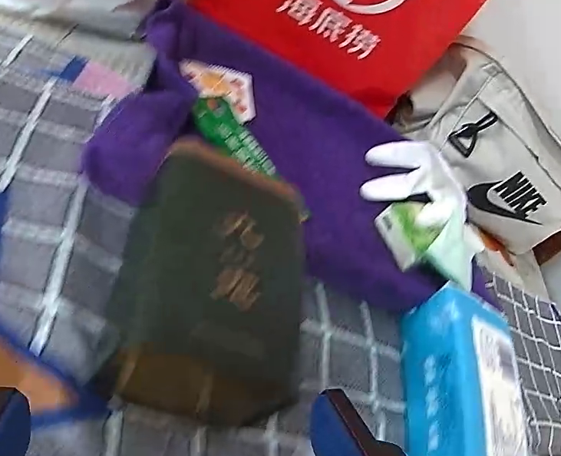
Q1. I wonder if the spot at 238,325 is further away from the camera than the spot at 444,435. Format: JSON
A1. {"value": false}

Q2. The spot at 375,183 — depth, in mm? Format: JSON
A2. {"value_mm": 423}

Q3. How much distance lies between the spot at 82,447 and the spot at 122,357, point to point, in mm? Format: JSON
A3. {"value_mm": 52}

